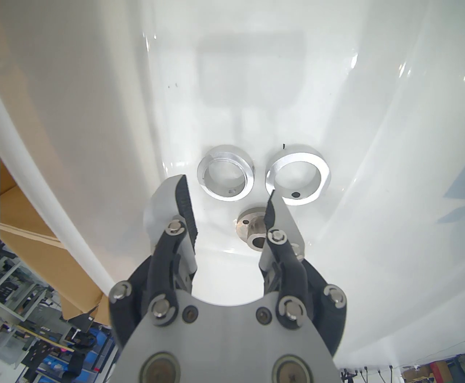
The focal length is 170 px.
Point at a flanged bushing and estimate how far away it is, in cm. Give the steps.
Pixel: (250, 228)
Edges: (250, 208), (250, 248)
Size in the image = 248 - 208 = 40 px
Real size ≈ 4.2 cm
Distance from the camera = focal length * real size / size in the image = 170 * 4.2 / 40 = 17.9 cm
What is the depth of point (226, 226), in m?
0.204
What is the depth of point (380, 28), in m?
0.088
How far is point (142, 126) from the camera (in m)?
0.144
